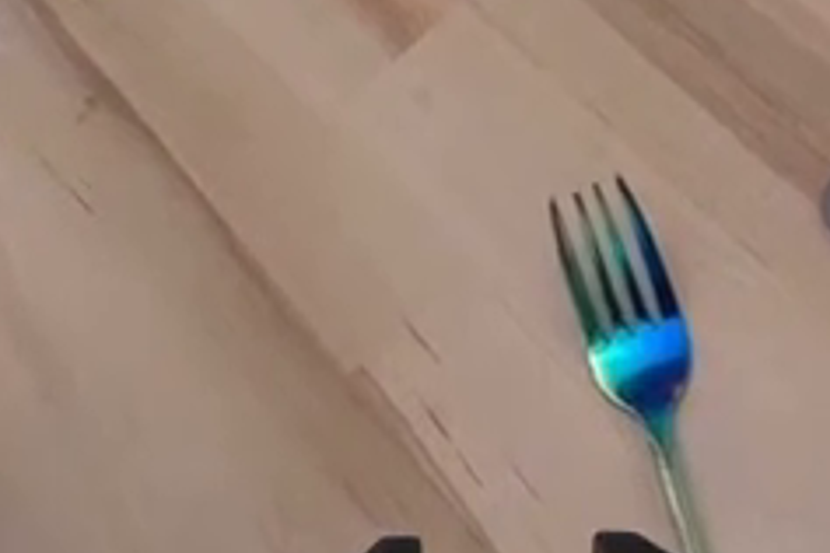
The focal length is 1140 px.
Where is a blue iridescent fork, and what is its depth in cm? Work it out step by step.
Pixel: (625, 302)
Edge pixels: (602, 393), (689, 368)
Size in pixels = √((689 - 602)² + (393 - 368)²) = 91 px
Real size ≈ 2.1 cm
Distance from the camera = focal length · real size / size in pixels = 1140 · 2.1 / 91 = 26.3 cm
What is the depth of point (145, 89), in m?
0.361
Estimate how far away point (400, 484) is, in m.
0.286
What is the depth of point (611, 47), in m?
0.299
